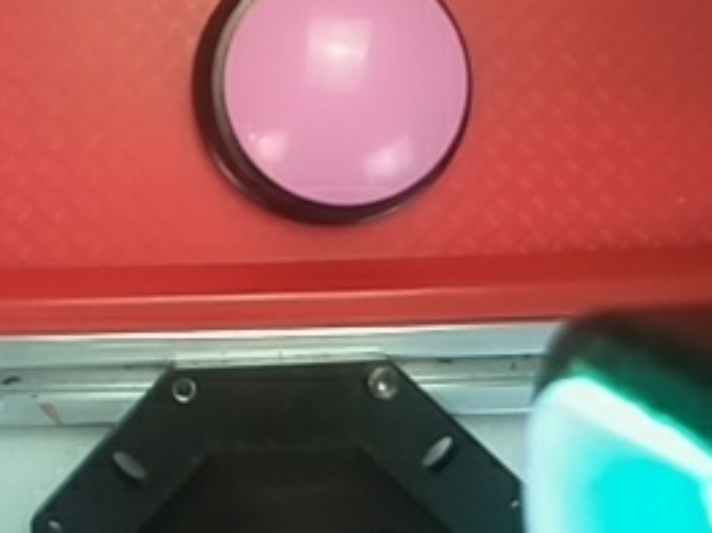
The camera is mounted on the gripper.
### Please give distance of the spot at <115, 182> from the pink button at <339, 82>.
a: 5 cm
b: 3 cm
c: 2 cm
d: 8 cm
d

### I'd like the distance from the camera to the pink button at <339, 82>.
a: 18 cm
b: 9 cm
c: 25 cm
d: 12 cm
c

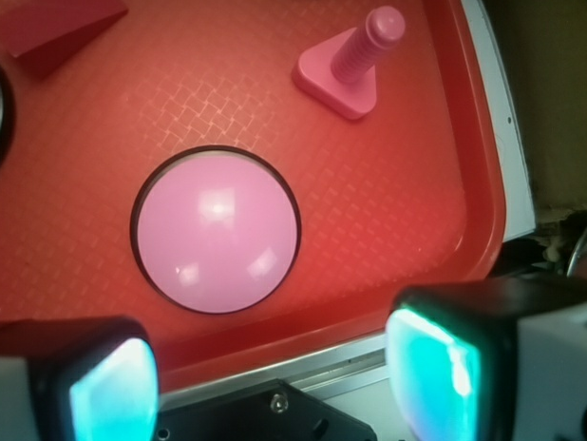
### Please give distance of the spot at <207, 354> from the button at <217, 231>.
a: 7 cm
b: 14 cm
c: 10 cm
a

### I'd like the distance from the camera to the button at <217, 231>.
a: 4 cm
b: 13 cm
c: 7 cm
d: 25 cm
b

